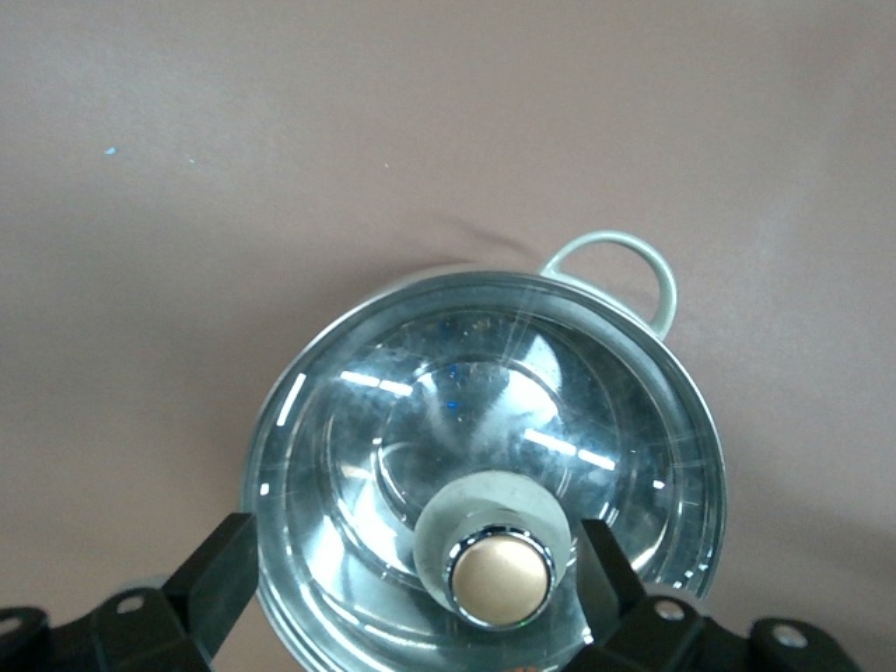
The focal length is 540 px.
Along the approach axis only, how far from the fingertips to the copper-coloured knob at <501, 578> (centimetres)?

4 centimetres from the fingertips.

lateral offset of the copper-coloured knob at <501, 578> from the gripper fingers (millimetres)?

29 millimetres right, approximately.

